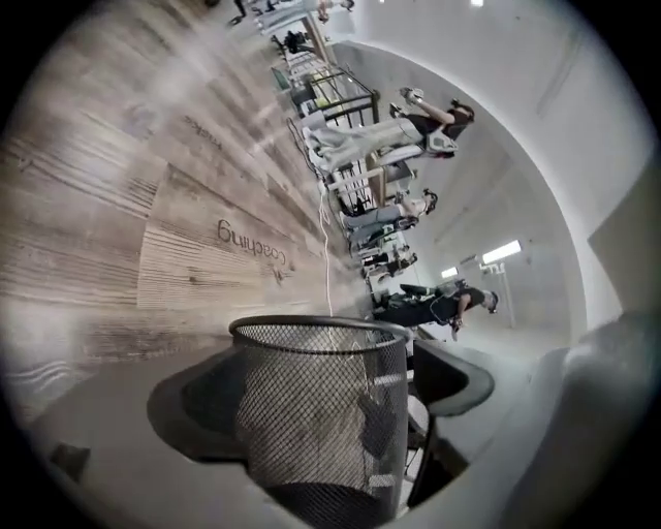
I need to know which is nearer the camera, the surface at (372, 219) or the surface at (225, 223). The surface at (225, 223)
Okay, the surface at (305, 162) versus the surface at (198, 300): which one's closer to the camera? The surface at (198, 300)
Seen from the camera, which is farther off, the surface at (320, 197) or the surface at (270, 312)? The surface at (320, 197)
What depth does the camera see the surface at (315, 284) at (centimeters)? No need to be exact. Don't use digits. Fifty-eight centimetres
